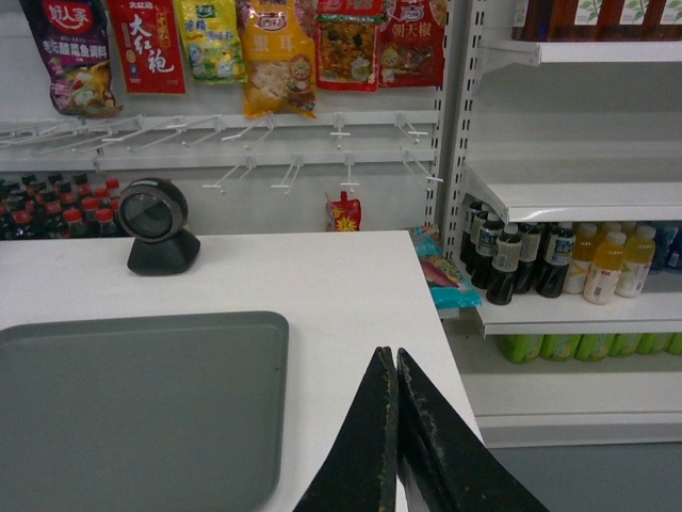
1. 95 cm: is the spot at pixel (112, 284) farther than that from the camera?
No.
